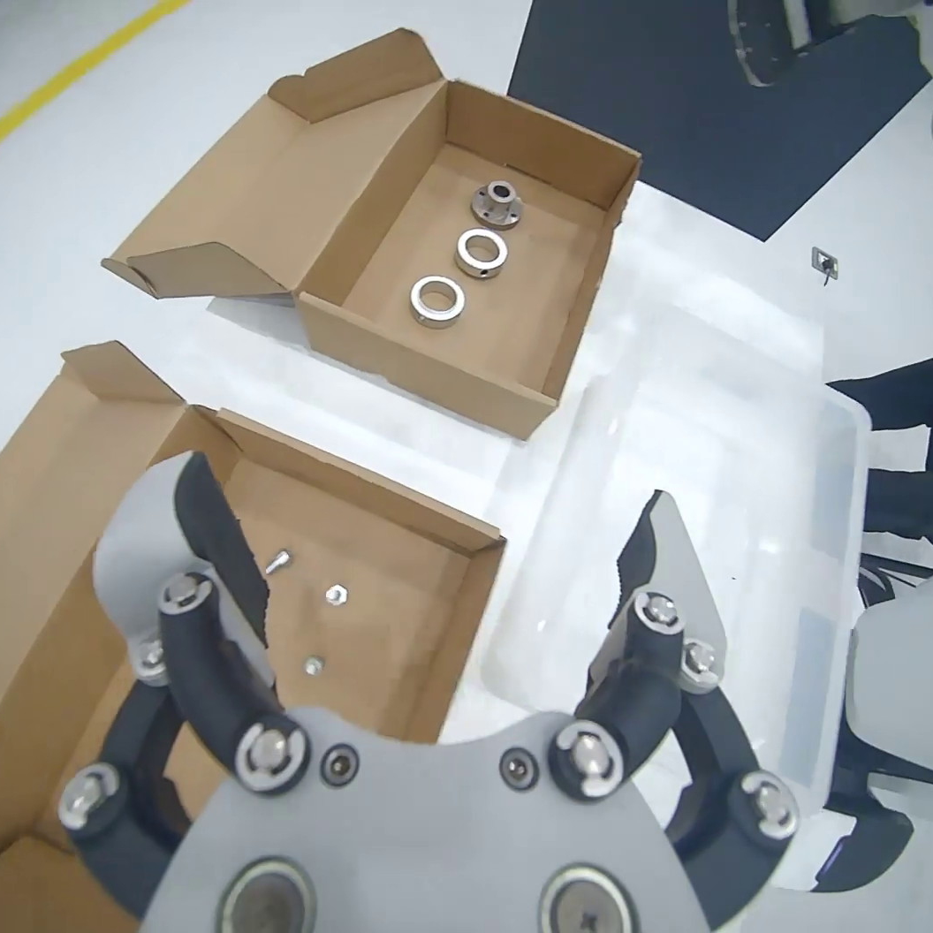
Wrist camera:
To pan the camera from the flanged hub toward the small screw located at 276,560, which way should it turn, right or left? left
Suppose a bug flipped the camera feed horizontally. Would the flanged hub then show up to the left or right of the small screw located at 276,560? left
